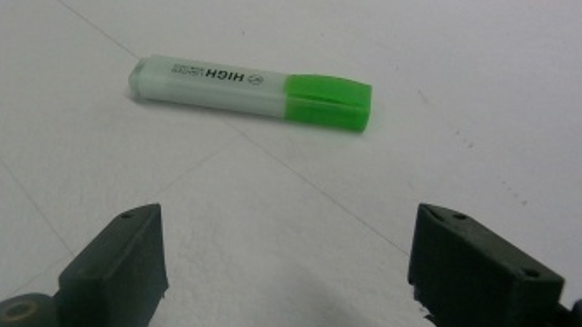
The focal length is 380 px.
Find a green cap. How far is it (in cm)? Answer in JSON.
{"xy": [329, 101], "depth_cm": 17.6}
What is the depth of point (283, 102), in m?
0.180
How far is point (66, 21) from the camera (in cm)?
24.5
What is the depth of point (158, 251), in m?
0.094
